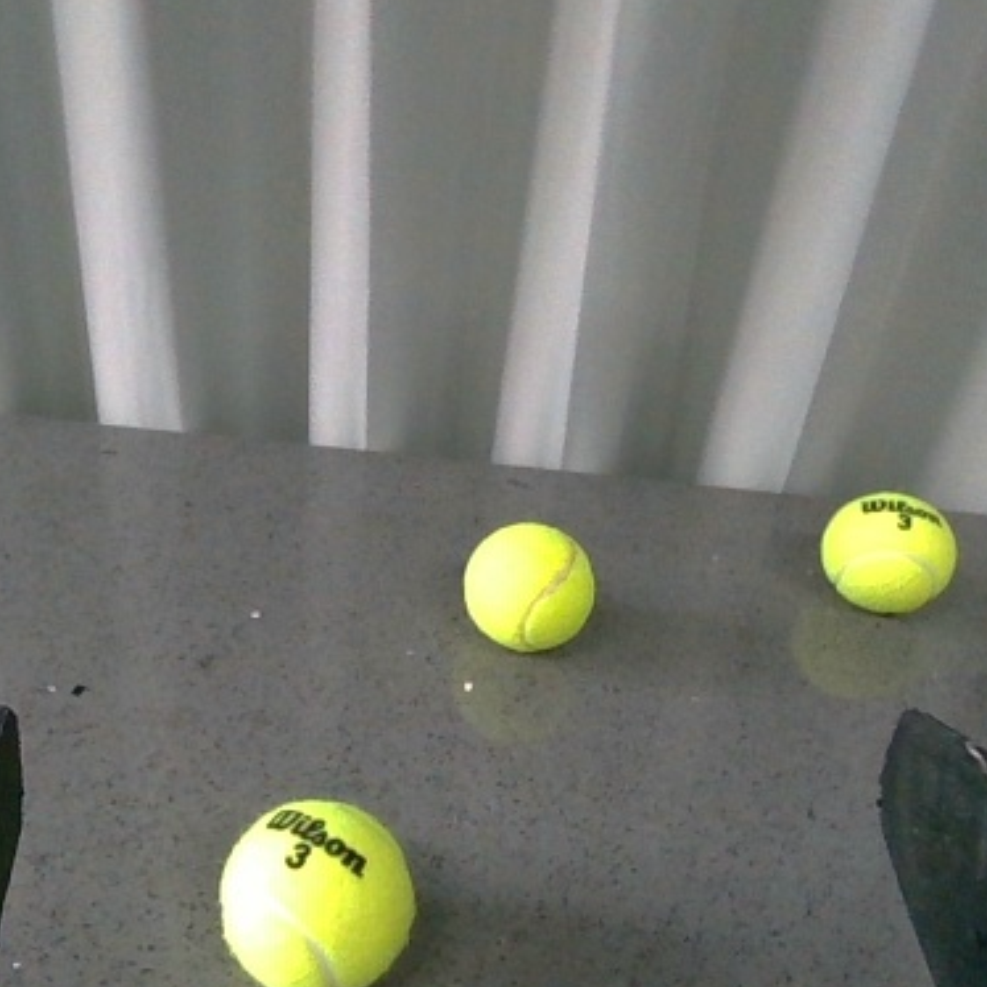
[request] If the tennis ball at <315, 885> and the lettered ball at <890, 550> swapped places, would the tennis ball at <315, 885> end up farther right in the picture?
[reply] yes
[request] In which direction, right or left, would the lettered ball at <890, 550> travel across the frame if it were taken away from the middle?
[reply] right
